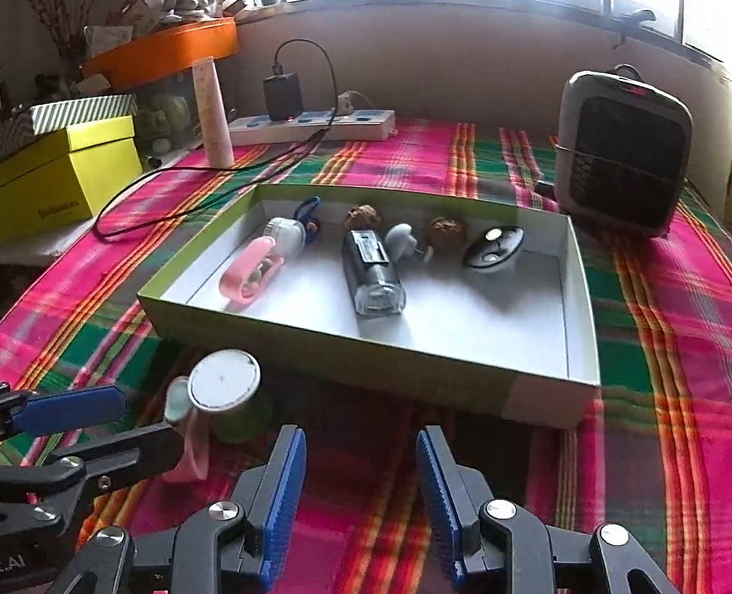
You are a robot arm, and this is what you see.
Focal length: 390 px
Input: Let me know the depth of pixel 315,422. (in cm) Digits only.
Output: 17.1
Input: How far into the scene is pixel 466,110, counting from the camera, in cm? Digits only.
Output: 57.3
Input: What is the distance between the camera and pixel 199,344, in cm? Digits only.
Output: 20.2
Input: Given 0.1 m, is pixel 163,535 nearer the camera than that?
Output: Yes.
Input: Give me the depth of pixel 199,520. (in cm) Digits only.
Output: 6.8
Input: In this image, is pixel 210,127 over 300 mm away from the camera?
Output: Yes.
